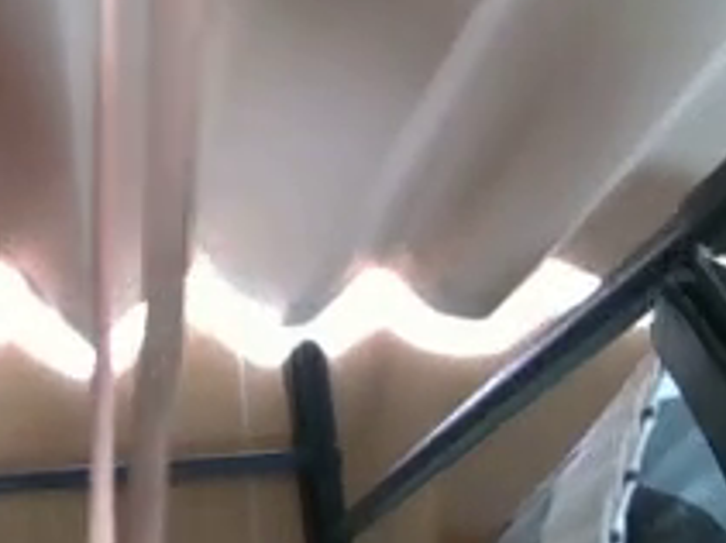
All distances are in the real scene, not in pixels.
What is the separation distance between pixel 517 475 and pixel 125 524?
14.10 inches

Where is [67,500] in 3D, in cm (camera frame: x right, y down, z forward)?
(-26.8, 20.9, 98.7)

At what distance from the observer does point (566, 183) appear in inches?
34.25

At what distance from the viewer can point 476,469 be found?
1.044 metres

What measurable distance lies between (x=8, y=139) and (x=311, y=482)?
422mm

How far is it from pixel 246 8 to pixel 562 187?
1.095 ft

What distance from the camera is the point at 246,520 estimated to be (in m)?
1.013

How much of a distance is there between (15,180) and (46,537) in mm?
343

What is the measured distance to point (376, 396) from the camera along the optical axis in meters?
1.048

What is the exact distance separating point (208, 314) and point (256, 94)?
0.369m

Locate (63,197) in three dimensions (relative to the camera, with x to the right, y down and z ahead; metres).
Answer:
(-0.223, -0.055, 0.820)

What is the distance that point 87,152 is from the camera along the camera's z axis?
2.447 feet

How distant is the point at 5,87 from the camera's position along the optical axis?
0.702 meters

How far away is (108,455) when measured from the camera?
3.220 ft

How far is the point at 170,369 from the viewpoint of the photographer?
987 mm

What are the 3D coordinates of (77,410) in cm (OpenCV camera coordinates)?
(-26.2, 12.9, 100.3)

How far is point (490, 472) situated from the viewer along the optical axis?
1045 millimetres
